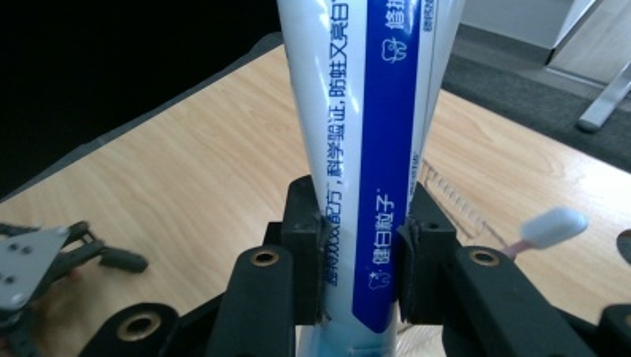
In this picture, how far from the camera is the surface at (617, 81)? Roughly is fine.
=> 1.25m from the camera.
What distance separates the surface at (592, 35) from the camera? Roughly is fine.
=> Roughly 1.46m from the viewpoint.
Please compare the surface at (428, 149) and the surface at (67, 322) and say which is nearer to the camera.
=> Pretty sure it's the surface at (67, 322).
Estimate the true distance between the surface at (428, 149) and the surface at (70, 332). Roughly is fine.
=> Approximately 0.41m.
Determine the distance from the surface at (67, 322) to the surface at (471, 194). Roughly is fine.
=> They're about 0.42m apart.
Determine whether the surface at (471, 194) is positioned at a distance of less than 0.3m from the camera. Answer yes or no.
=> No
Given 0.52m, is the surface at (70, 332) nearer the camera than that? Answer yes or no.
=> Yes
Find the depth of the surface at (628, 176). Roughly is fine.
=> Maybe 0.35m.
